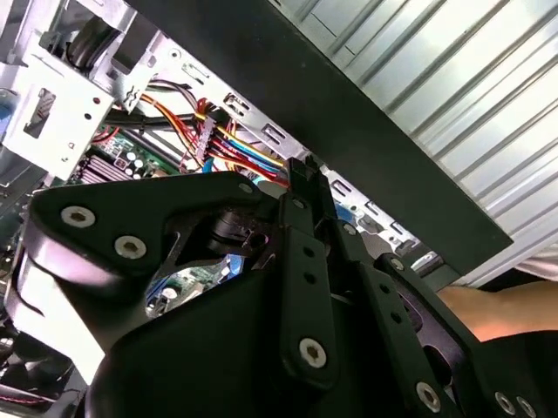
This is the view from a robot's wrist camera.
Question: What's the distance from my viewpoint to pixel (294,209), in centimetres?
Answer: Looks like 12.0 cm.

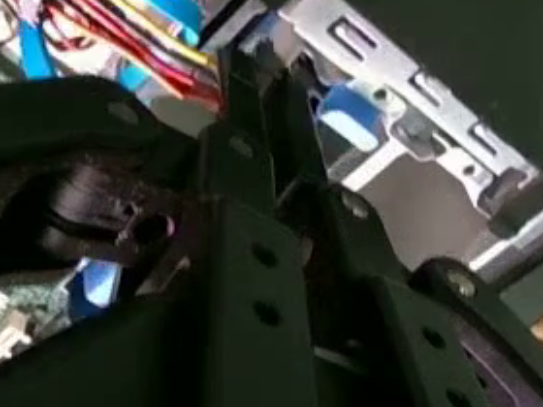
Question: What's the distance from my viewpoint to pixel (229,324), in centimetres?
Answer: Looks like 8.0 cm.

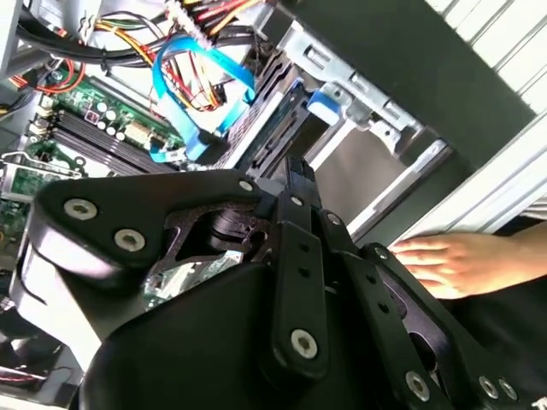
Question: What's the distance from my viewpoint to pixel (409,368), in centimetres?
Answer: Looks like 7.1 cm.

